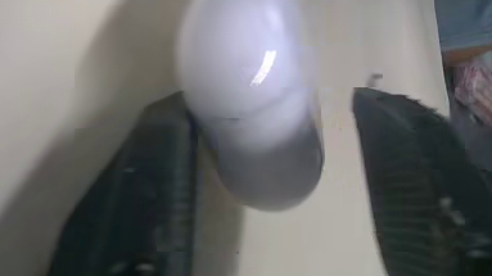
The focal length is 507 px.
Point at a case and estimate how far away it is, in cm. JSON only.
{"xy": [249, 73], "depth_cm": 7.4}
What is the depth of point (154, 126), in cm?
7.6
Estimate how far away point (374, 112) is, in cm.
8.0
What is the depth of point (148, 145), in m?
0.072
